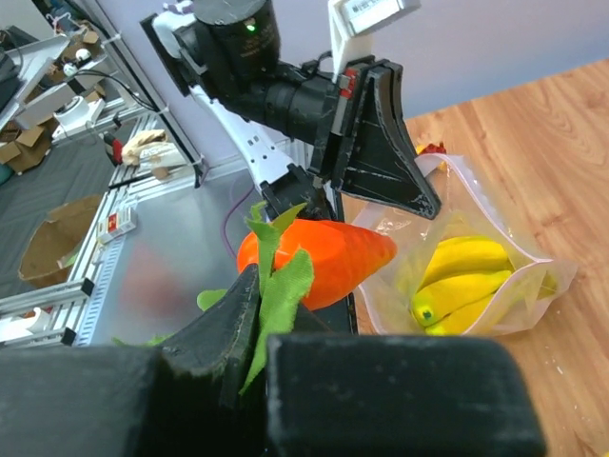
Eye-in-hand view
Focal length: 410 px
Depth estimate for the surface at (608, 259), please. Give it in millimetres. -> 508 millimetres
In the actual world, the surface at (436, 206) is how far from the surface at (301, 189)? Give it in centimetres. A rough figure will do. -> 27 centimetres
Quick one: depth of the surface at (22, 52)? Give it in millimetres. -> 583 millimetres
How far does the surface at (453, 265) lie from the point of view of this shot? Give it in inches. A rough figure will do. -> 20 inches
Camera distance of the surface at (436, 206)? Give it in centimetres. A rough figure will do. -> 33 centimetres
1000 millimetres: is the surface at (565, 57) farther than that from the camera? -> no
